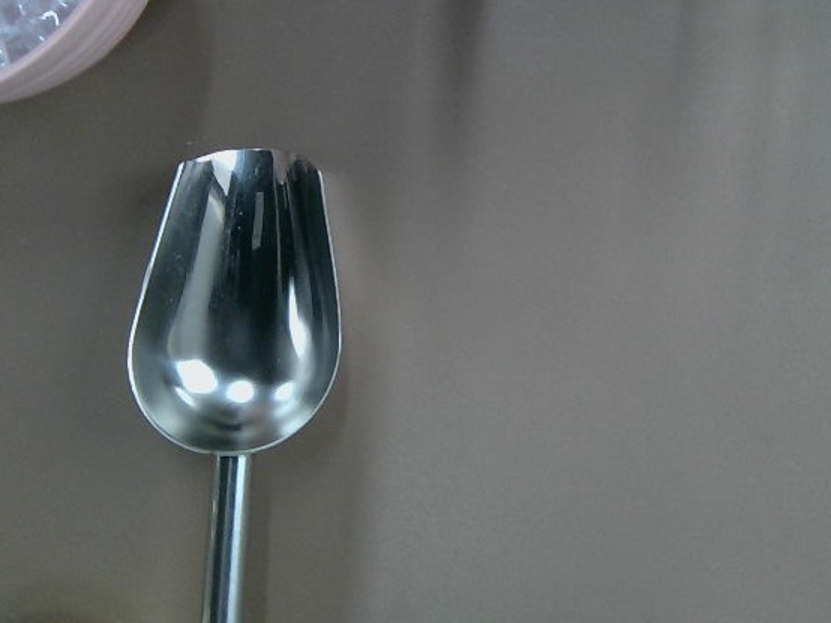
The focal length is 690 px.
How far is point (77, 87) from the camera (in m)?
0.35
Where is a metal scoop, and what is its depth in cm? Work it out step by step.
Position in the image: (236, 309)
Opposite edges: (128, 359), (318, 406)
Size in the image = sqrt((318 - 128)^2 + (406 - 359)^2) = 196 px
True size: about 9.0 cm
Depth = focal length * true size / size in the image = 690 * 9.0 / 196 = 31.7 cm
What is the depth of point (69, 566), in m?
0.36
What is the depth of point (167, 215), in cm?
33.4
